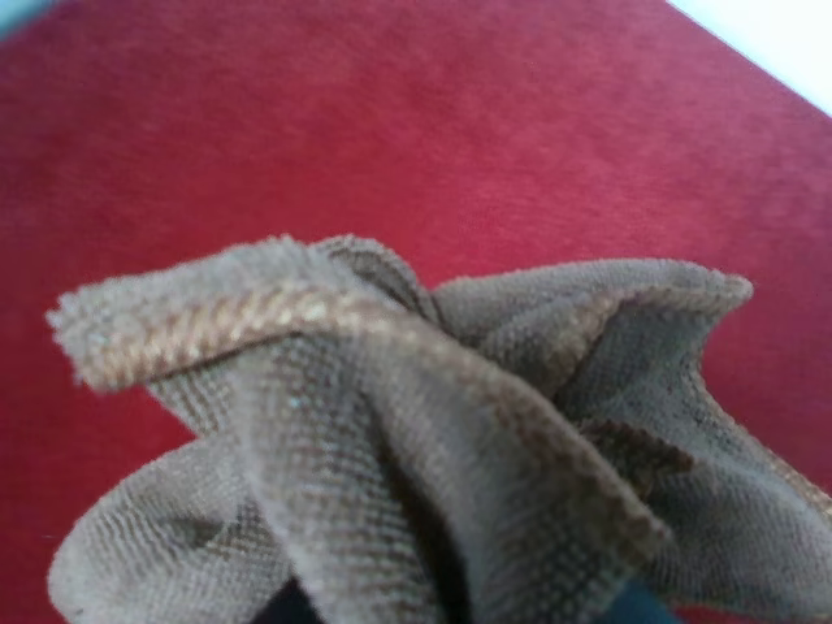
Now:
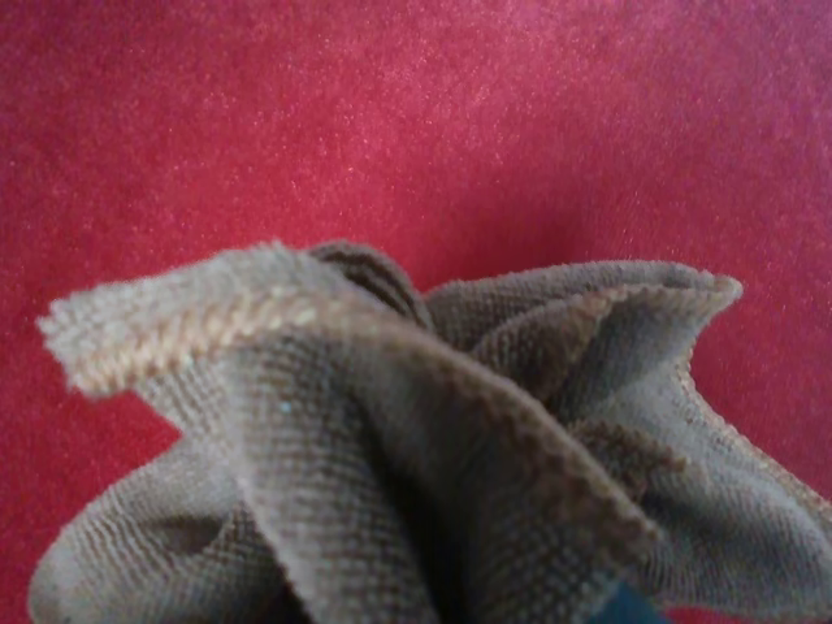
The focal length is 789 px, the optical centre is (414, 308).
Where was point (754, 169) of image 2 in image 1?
out of view
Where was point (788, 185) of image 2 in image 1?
out of view
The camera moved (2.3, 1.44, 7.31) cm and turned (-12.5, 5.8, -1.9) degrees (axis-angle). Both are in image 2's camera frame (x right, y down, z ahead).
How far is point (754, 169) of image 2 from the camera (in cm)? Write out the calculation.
In image 1: out of view, so can't triangulate
Depth by eye ≈ 37.1 cm
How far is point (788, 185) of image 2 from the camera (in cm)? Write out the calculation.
In image 1: out of view, so can't triangulate
Depth by eye ≈ 37.6 cm
